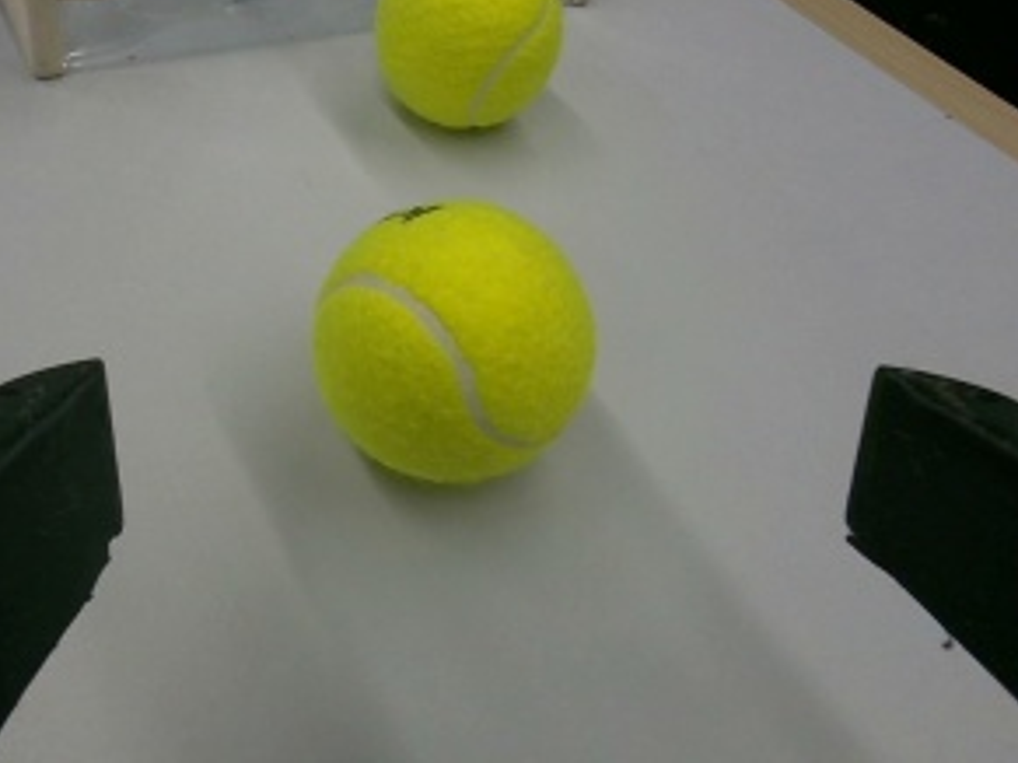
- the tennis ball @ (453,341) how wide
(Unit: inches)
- Looks like 2.4 in.
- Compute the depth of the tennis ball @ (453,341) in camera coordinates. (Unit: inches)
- About 6.0 in.
